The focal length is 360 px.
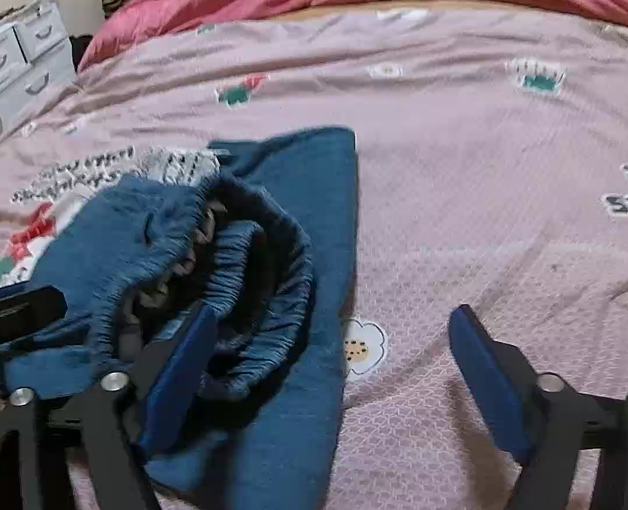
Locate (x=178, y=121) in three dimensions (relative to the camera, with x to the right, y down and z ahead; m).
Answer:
(-0.143, -0.136, 0.335)

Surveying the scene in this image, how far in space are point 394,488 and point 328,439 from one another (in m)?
0.03

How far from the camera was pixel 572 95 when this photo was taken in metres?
0.23

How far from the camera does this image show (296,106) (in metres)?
0.30

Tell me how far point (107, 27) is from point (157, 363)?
1.04 metres

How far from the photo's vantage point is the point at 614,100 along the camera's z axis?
0.715 ft

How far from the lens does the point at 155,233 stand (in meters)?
0.17

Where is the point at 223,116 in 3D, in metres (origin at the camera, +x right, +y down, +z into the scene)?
(-0.089, -0.131, 0.320)

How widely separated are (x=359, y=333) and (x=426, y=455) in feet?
0.21

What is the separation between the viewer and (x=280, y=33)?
0.44m

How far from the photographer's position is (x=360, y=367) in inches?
5.92

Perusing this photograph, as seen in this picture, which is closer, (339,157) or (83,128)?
(339,157)

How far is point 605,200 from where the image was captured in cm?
16.8

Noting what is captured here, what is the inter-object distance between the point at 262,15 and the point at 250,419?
0.73 metres

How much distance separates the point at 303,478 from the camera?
110mm

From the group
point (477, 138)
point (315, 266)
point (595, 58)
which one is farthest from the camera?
point (595, 58)

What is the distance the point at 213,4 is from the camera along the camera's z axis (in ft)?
2.01

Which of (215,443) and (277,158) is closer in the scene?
(215,443)

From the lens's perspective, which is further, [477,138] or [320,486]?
[477,138]

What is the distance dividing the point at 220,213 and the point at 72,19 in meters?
2.28

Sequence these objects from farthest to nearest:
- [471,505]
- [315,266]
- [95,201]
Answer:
[95,201] → [315,266] → [471,505]

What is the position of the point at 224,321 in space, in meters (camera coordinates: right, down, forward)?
(-0.036, 0.028, 0.142)

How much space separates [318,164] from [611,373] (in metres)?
0.20
